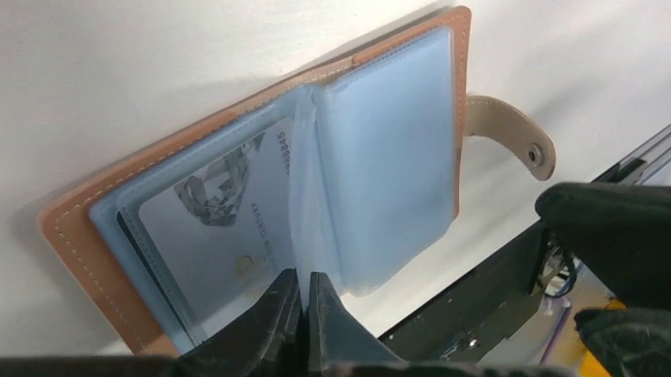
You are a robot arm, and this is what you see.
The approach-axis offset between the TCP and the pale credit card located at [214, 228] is 0.6 centimetres.
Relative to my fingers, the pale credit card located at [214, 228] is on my left.
